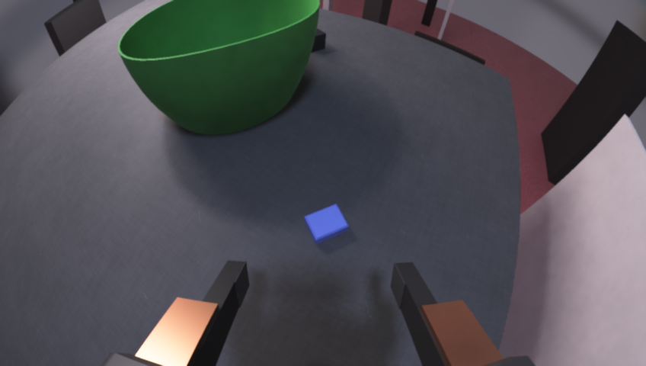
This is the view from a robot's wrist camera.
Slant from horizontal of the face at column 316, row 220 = 0°
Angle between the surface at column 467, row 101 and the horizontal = 0°
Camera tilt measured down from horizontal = 57°
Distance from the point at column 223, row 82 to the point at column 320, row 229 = 14.9 cm
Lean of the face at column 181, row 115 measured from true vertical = 16°
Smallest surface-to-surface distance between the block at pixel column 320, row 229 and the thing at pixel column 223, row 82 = 12.1 cm
